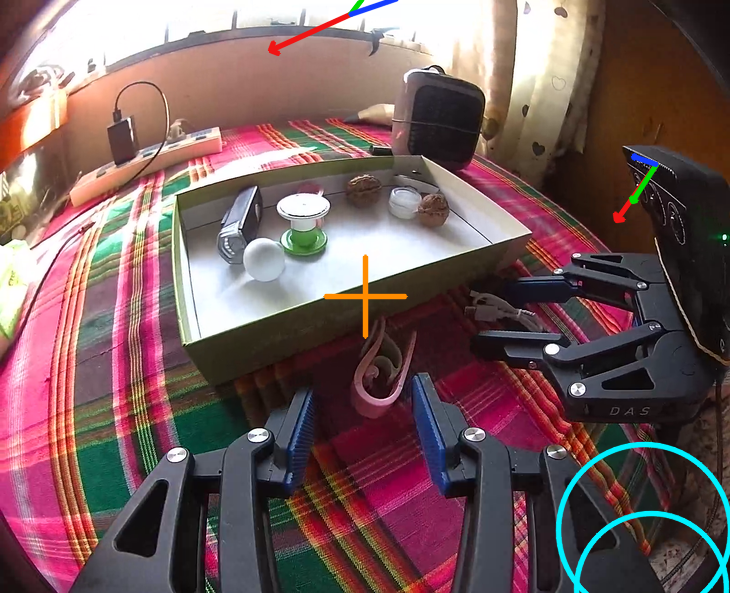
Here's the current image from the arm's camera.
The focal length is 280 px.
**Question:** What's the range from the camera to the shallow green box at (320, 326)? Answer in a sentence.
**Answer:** It's 12.9 centimetres away.

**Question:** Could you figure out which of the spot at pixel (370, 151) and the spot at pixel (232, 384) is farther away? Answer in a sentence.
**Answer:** It's the spot at pixel (370, 151).

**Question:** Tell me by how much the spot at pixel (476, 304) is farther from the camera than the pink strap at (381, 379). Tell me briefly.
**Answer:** By about 4.0 centimetres.

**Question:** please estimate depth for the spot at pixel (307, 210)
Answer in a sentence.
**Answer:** That's 16.4 centimetres.

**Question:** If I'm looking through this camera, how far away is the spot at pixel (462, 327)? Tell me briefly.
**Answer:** Close to 16.5 centimetres.

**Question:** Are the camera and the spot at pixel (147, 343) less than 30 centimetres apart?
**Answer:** Yes.

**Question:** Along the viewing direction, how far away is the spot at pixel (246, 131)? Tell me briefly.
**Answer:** 38.7 centimetres, roughly.

